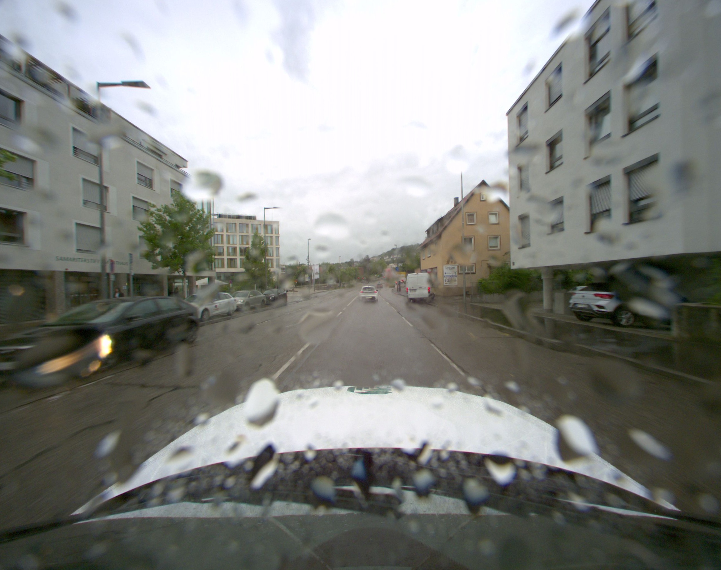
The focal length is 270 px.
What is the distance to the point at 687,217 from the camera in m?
7.14

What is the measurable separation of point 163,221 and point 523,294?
97.0 feet

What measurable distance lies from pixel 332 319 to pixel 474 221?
24278 mm

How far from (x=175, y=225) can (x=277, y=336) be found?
16.4 metres

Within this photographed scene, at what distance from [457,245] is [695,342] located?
2487 cm

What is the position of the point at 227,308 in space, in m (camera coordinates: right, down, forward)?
(-8.06, 1.47, 15.79)

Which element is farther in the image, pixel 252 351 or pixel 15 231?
pixel 15 231

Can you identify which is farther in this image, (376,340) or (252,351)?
(376,340)

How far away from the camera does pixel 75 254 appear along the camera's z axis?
56.1 feet

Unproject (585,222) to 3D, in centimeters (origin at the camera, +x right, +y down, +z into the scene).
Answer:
(839, -228, 1028)

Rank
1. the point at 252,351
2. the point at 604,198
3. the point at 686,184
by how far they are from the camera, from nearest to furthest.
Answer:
the point at 252,351
the point at 686,184
the point at 604,198

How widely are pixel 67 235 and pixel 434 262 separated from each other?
31.9 metres

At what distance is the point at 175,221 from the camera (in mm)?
19360

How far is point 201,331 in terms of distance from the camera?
8.56 meters

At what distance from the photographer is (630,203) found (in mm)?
8683

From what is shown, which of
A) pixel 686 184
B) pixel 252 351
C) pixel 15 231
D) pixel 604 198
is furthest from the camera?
pixel 15 231

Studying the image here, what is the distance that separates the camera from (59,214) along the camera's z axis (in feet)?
53.4

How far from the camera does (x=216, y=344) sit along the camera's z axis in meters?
7.65

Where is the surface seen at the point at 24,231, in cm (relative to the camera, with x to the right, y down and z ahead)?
(-1869, -279, 1477)

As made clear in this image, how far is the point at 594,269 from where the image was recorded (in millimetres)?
15042

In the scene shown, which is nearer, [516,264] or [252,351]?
[252,351]

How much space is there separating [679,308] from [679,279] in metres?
7.01

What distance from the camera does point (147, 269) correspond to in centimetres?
2267
